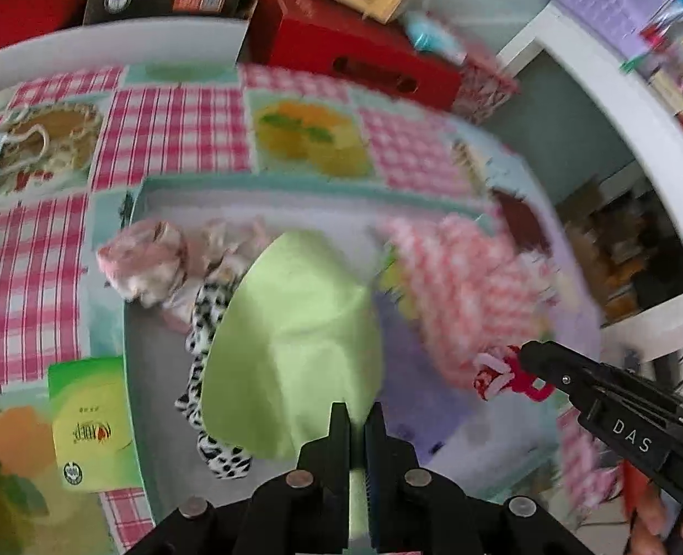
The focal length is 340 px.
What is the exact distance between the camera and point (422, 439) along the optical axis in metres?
0.186

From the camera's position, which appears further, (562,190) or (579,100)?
(562,190)

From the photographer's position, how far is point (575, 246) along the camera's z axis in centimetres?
58.1

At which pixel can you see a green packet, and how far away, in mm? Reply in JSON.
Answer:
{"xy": [91, 427], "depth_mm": 112}

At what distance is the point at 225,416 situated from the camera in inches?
4.75

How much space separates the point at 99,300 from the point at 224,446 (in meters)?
0.116

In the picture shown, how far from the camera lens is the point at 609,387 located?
0.113 meters

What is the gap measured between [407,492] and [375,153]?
0.309m

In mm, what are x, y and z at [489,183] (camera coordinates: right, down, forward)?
(189, -127, 401)

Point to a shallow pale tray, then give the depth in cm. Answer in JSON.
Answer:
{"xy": [158, 388], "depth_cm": 15.0}

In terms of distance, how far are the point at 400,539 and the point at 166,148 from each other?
273 mm

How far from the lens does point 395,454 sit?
85mm

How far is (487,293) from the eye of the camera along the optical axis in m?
0.255

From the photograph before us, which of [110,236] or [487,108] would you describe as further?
[487,108]

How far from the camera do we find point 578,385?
0.135 metres

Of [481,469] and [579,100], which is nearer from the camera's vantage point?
[481,469]

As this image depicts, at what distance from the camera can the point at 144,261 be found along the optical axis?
141mm

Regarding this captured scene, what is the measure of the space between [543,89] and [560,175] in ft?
1.949

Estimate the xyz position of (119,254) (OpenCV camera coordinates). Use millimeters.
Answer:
(-103, -14, 134)

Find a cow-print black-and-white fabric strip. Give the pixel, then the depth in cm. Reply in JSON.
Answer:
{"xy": [204, 333], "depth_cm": 14.0}

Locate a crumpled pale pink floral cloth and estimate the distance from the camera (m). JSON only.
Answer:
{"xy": [144, 261], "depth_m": 0.141}

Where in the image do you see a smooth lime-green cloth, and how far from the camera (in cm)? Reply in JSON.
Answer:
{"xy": [293, 333], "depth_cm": 13.7}
